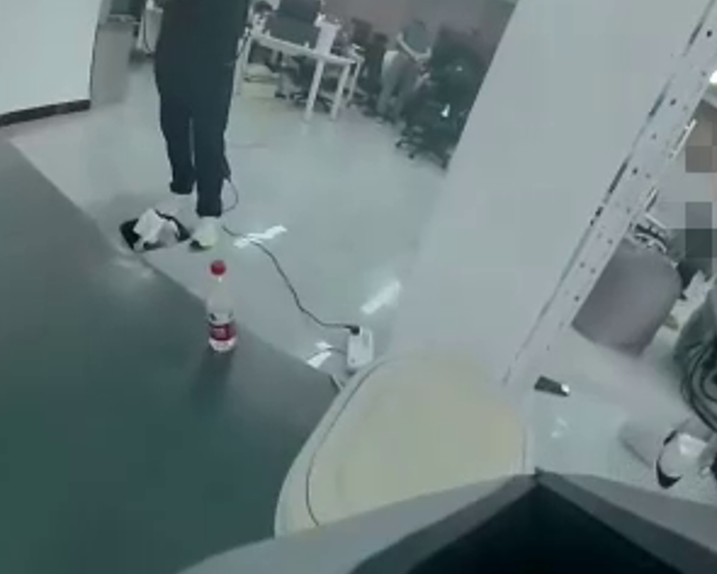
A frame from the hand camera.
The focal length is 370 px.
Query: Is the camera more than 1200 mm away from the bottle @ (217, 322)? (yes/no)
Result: No.
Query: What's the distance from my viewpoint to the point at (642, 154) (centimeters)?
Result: Around 41.4 cm.
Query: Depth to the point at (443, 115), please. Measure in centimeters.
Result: Around 425.2 cm.
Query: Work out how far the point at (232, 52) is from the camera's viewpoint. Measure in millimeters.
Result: Around 1512 mm.
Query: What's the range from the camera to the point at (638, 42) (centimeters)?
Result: Around 30.6 cm.
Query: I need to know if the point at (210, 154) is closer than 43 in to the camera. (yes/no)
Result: No.
